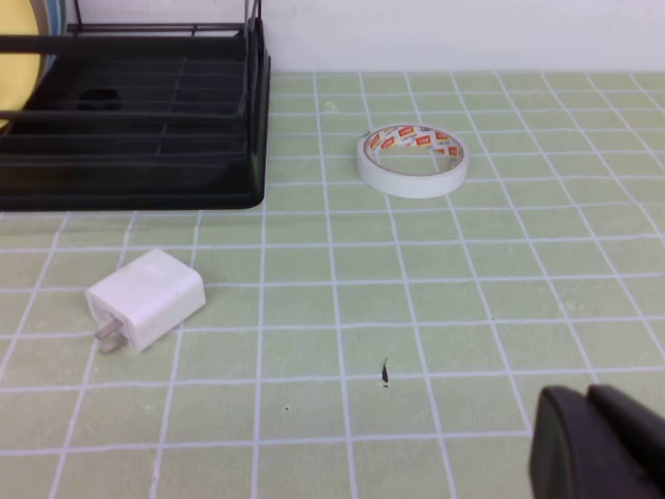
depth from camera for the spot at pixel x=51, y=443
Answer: 32.6 cm.
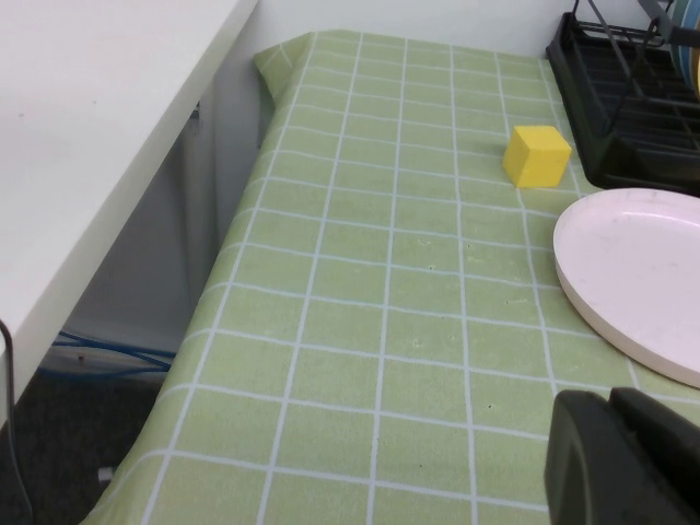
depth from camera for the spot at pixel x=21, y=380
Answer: 32.9 cm.
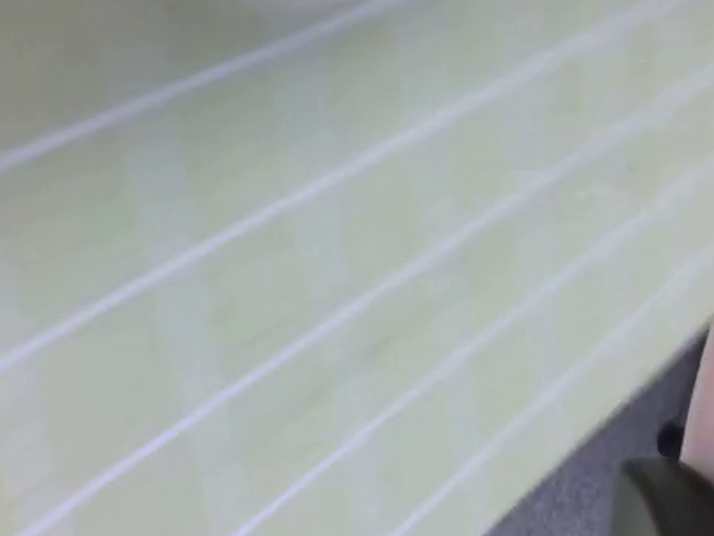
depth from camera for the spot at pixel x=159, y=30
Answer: 25.6 cm.
